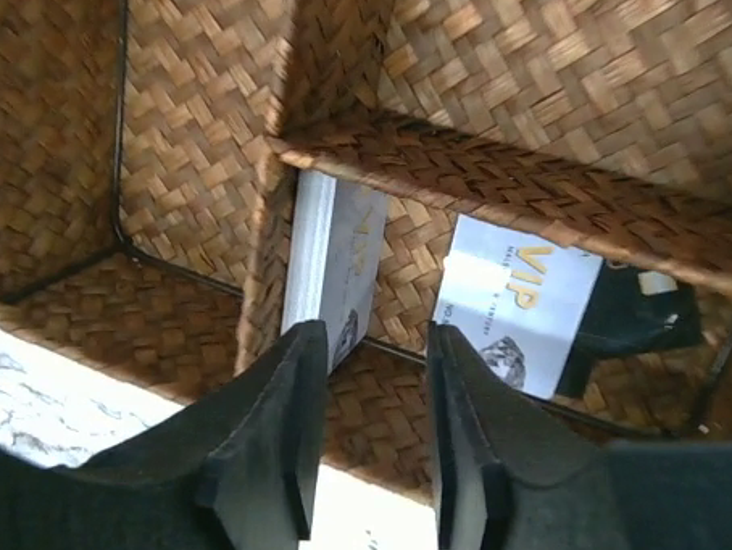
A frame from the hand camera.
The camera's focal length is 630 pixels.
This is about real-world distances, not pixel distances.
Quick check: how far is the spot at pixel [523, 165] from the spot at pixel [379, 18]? Around 7.2 centimetres, point to point.
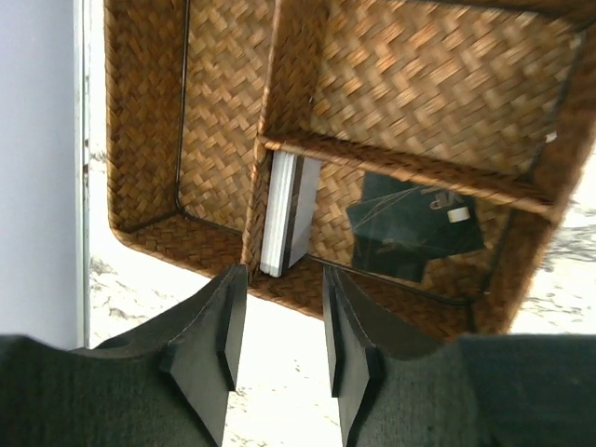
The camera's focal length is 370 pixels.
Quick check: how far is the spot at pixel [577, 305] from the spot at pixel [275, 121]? Around 23.3 centimetres, point to point.
